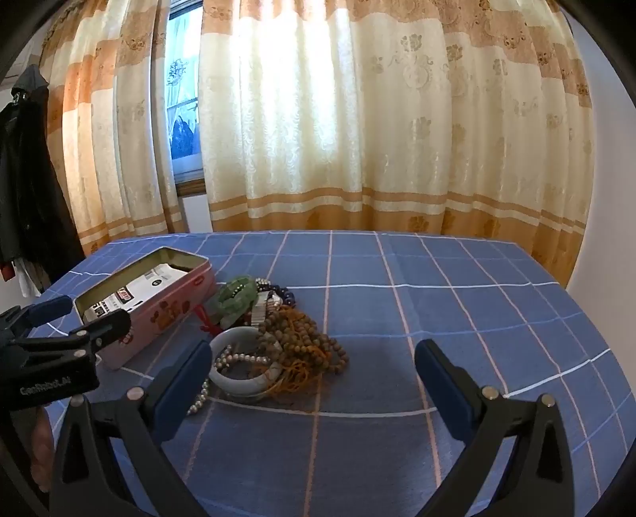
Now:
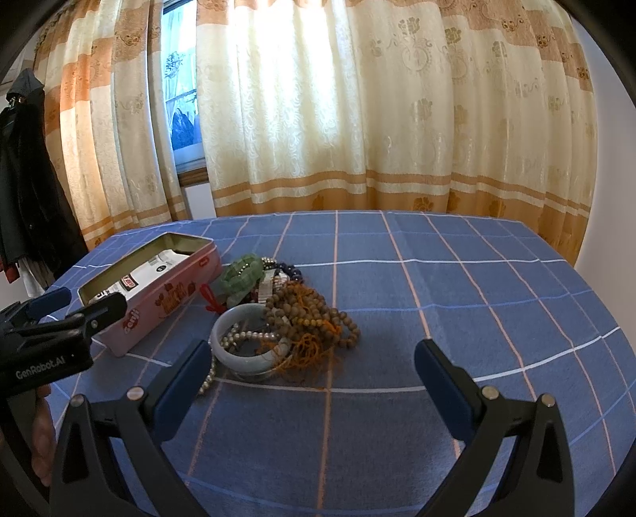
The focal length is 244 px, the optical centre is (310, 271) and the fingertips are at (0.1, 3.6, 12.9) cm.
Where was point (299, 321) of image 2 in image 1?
[290, 348]
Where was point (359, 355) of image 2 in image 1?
[346, 381]
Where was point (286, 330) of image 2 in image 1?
[277, 356]
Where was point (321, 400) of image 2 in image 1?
[309, 423]
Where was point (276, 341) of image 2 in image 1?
[267, 365]
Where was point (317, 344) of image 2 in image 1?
[307, 369]
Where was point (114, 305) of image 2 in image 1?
[118, 323]
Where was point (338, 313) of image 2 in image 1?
[328, 339]
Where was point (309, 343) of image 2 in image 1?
[299, 369]
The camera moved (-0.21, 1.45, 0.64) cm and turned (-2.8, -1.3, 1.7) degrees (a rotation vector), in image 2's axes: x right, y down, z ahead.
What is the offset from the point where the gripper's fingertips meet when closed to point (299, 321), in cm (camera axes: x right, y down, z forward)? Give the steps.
Same point in image 1: (290, 348)
Lens distortion: too large to triangulate
Depth by eye ≈ 20.0 cm
Right of the camera = (x - centre x) · depth / focal length = (299 - 310) · 20.0 / 244 = -0.9 cm
Down from the camera = (y - centre y) · depth / focal length = (321 - 271) · 20.0 / 244 = 4.1 cm
Offset = (right, down, depth) - fingertips = (-0.9, 4.1, 20.0) - (0.1, 3.6, 12.9) = (-1.0, 0.5, 7.1) cm
Between the fingers? no
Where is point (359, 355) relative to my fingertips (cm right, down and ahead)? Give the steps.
Same point in image 1: (346, 381)
Lens distortion: too large to triangulate
Depth by eye ≈ 19.4 cm
Right of the camera ≈ 4.1 cm
Down from the camera ≈ 7.0 cm
Offset = (right, down, depth) - fingertips = (4.1, 7.0, 19.4) - (0.1, 3.6, 12.9) = (4.0, 3.4, 6.5) cm
Between the fingers? no
